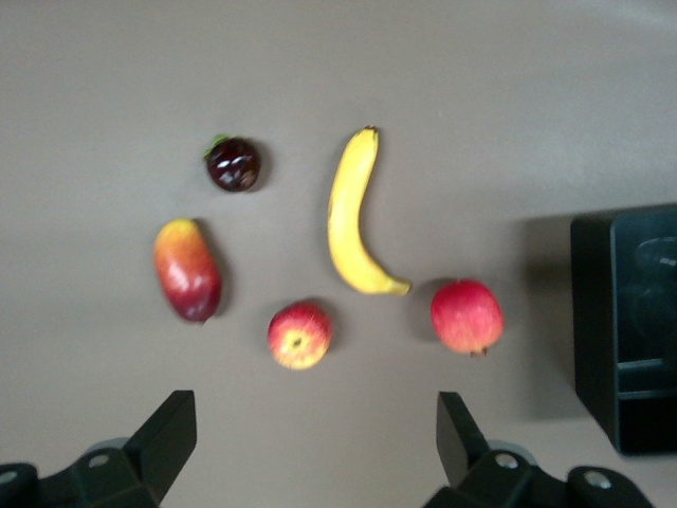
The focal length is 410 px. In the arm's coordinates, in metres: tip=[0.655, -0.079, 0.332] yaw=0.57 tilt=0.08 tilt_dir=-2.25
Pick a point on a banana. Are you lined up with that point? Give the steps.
Banana: pixel (361, 272)
Going straight down, the gripper lands at: (353, 283)
Error right in the picture ≈ 0.009 m
Error up in the picture ≈ 0.013 m
Picture right, in the arm's axes = (cos(yaw), sin(yaw)) = (cos(0.57), sin(0.57)) = (0.842, 0.540)
Picture up, in the arm's axes = (-sin(yaw), cos(yaw)) = (-0.540, 0.842)
Move = error right · picture right + error up · picture up = 0.009 · (0.842, 0.540) + 0.013 · (-0.540, 0.842) = (0.001, 0.016) m
Goal = tip + move = (0.655, -0.079) + (0.001, 0.016) = (0.656, -0.063) m
Length of the move = √(0.001² + 0.016²) = 0.016 m
Lined up (within 0.02 m)? 0.016 < 0.02, so yes
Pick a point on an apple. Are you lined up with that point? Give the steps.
Apple: pixel (299, 330)
Going straight down, the gripper lands at: (353, 283)
Error right in the picture ≈ -0.057 m
Error up in the picture ≈ -0.047 m
Picture right, in the arm's axes = (cos(yaw), sin(yaw)) = (cos(0.57), sin(0.57)) = (0.842, 0.540)
Picture up, in the arm's axes = (-sin(yaw), cos(yaw)) = (-0.540, 0.842)
Move = error right · picture right + error up · picture up = -0.057 · (0.842, 0.540) + (-0.047) · (-0.540, 0.842) = (-0.023, -0.070) m
Goal = tip + move = (0.655, -0.079) + (-0.023, -0.070) = (0.632, -0.149) m
Length of the move = √((-0.023)² + (-0.070)²) = 0.074 m
Lined up (within 0.02 m)? 0.074 ≥ 0.02, so no
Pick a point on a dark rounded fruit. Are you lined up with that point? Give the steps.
Dark rounded fruit: pixel (234, 159)
Going straight down, the gripper lands at: (353, 283)
Error right in the picture ≈ -0.121 m
Error up in the picture ≈ 0.138 m
Picture right, in the arm's axes = (cos(yaw), sin(yaw)) = (cos(0.57), sin(0.57)) = (0.842, 0.540)
Picture up, in the arm's axes = (-sin(yaw), cos(yaw)) = (-0.540, 0.842)
Move = error right · picture right + error up · picture up = -0.121 · (0.842, 0.540) + 0.138 · (-0.540, 0.842) = (-0.176, 0.051) m
Goal = tip + move = (0.655, -0.079) + (-0.176, 0.051) = (0.479, -0.028) m
Length of the move = √((-0.176)² + 0.051²) = 0.183 m
Lined up (within 0.02 m)? 0.183 ≥ 0.02, so no
